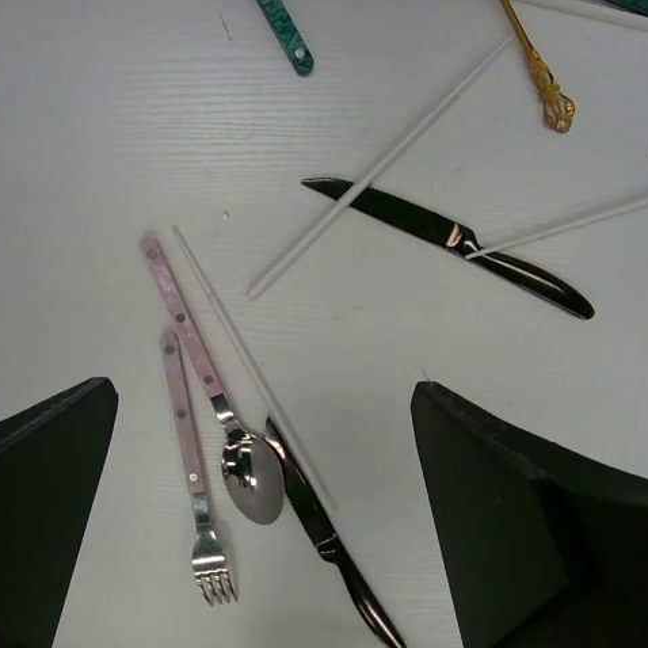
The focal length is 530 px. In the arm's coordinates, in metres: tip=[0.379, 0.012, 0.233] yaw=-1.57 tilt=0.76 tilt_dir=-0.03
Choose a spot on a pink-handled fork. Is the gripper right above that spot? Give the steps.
Pink-handled fork: at (189, 465)
Spot straight below the gripper: (264, 315)
Gap right in the image ≈ -0.054 m
Gap up in the image ≈ -0.109 m
Image right, in the arm's axes = (cos(yaw), sin(yaw)) = (cos(-1.57), sin(-1.57)) = (0.001, -1.000)
Image up, in the arm's axes = (-sin(yaw), cos(yaw)) = (1.000, 0.001)
Move = gap right × image right + gap up × image up = -0.054 × (0.001, -1.000) + (-0.109) × (1.000, 0.001) = (-0.109, 0.054) m
New position = tip + move = (0.379, 0.012) + (-0.109, 0.054) = (0.270, 0.066) m
Distance to move = √((-0.109)² + 0.054²) = 0.122 m
Lined up (within 0.02 m)? 0.122 ≥ 0.02, so no
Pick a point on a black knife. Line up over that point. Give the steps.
Black knife: at (321, 533)
Spot straight below the gripper: (264, 315)
Gap right in the image ≈ 0.042 m
Gap up in the image ≈ -0.161 m
Image right, in the arm's axes = (cos(yaw), sin(yaw)) = (cos(-1.57), sin(-1.57)) = (0.001, -1.000)
Image up, in the arm's axes = (-sin(yaw), cos(yaw)) = (1.000, 0.001)
Move = gap right × image right + gap up × image up = 0.042 × (0.001, -1.000) + (-0.161) × (1.000, 0.001) = (-0.161, -0.042) m
New position = tip + move = (0.379, 0.012) + (-0.161, -0.042) = (0.218, -0.030) m
Distance to move = √((-0.161)² + (-0.042)²) = 0.166 m
Lined up already (within 0.02 m)? 0.166 ≥ 0.02, so no
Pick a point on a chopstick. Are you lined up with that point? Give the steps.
Chopstick: at (240, 350)
Spot straight below the gripper: (264, 315)
Gap right in the image ≈ -0.017 m
Gap up in the image ≈ -0.025 m
Image right, in the arm's axes = (cos(yaw), sin(yaw)) = (cos(-1.57), sin(-1.57)) = (0.001, -1.000)
Image up, in the arm's axes = (-sin(yaw), cos(yaw)) = (1.000, 0.001)
Move = gap right × image right + gap up × image up = -0.017 × (0.001, -1.000) + (-0.025) × (1.000, 0.001) = (-0.025, 0.017) m
New position = tip + move = (0.379, 0.012) + (-0.025, 0.017) = (0.354, 0.029) m
Distance to move = √((-0.025)² + 0.017²) = 0.030 m
Lined up (within 0.02 m)? 0.030 ≥ 0.02, so no
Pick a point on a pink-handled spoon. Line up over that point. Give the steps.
Pink-handled spoon: at (209, 384)
Spot straight below the gripper: (264, 315)
Gap right in the image ≈ -0.038 m
Gap up in the image ≈ -0.047 m
Image right, in the arm's axes = (cos(yaw), sin(yaw)) = (cos(-1.57), sin(-1.57)) = (0.001, -1.000)
Image up, in the arm's axes = (-sin(yaw), cos(yaw)) = (1.000, 0.001)
Move = gap right × image right + gap up × image up = -0.038 × (0.001, -1.000) + (-0.047) × (1.000, 0.001) = (-0.047, 0.038) m
New position = tip + move = (0.379, 0.012) + (-0.047, 0.038) = (0.332, 0.050) m
Distance to move = √((-0.047)² + 0.038²) = 0.060 m
Lined up already (within 0.02 m)? 0.060 ≥ 0.02, so no
